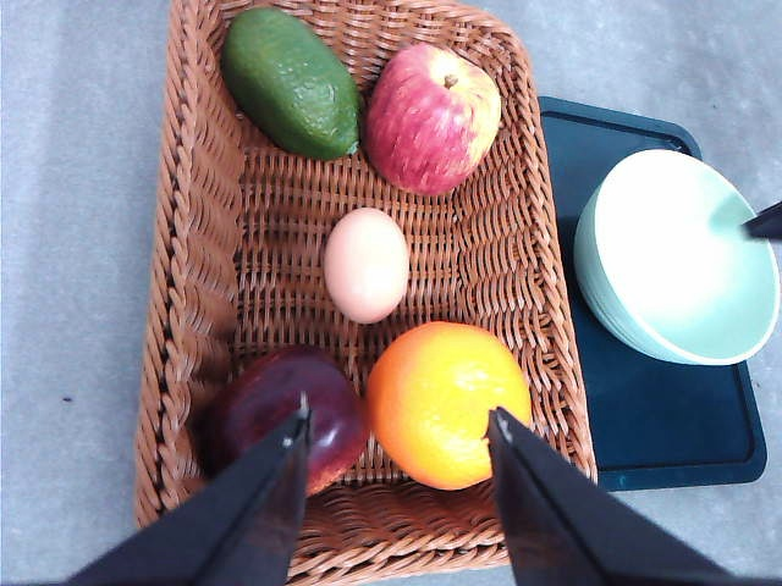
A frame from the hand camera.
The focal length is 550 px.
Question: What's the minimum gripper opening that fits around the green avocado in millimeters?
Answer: Just about 55 mm.

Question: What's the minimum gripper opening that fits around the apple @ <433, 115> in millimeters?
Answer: Just about 68 mm.

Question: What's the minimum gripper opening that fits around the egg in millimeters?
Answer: Just about 42 mm.

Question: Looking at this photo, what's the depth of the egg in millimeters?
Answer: I'd say 271 mm.

